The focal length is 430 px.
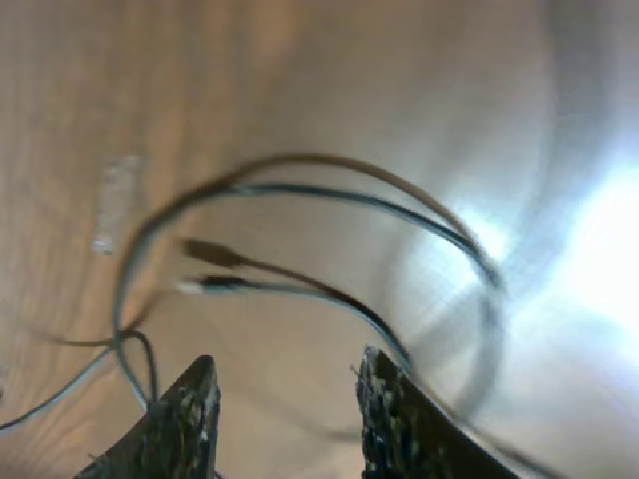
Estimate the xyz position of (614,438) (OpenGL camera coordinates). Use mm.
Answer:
(157, -107, -247)

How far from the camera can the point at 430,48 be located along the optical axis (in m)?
0.163

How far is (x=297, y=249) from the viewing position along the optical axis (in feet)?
0.737

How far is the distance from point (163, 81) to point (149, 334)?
17.9 cm

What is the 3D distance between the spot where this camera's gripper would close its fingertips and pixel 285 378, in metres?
0.198

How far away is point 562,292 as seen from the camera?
0.673 ft

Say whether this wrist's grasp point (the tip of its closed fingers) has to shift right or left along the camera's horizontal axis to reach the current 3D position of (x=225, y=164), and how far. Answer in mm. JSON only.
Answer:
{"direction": "left", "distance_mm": 37}

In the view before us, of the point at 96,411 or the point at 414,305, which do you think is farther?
the point at 96,411

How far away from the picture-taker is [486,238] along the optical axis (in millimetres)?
199

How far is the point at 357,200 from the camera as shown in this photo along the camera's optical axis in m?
0.202

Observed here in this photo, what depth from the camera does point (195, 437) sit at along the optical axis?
73 millimetres

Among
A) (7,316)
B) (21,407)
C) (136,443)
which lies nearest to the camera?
(136,443)

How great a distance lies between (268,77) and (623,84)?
12.9 centimetres

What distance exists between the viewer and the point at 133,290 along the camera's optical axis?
271 millimetres

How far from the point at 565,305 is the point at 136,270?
23.3 centimetres

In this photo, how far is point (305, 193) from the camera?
8.12 inches

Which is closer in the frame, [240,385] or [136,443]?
[136,443]

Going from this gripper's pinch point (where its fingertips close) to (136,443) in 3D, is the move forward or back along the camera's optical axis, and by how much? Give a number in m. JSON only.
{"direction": "back", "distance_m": 0.036}

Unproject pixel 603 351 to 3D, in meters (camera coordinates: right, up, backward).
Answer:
(0.134, -0.053, -0.218)

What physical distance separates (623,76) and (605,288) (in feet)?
0.298

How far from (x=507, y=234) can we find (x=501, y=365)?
0.080m

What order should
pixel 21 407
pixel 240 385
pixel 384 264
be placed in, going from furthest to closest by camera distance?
1. pixel 21 407
2. pixel 240 385
3. pixel 384 264

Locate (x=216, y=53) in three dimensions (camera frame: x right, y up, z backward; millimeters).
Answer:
(-44, 79, -179)

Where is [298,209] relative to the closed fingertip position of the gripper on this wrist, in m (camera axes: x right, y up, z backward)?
(-0.001, 0.049, -0.117)

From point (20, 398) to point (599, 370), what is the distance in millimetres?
471

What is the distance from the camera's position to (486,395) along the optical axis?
251 mm
